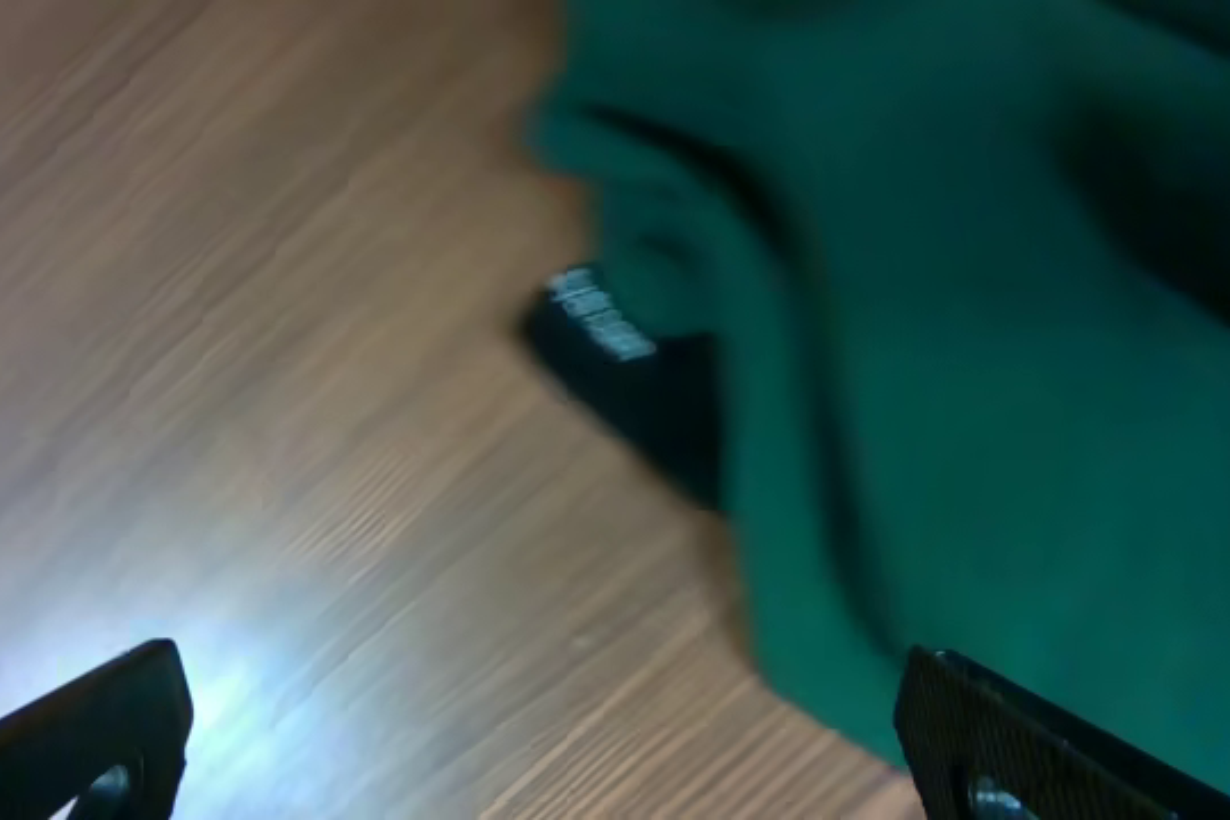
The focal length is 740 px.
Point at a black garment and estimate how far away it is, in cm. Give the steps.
Pixel: (636, 388)
Edges: (547, 285), (720, 437)
Size in the image = √((720 − 547)² + (437 − 285)²) = 230 px
Actual size ≈ 10.1 cm
Distance = focal length × actual size ÷ size in the image = 740 × 10.1 ÷ 230 = 32.5 cm
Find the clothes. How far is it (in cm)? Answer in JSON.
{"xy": [978, 342], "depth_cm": 26.9}
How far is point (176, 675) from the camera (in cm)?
9.2
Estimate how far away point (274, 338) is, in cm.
35.4
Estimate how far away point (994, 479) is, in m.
0.272
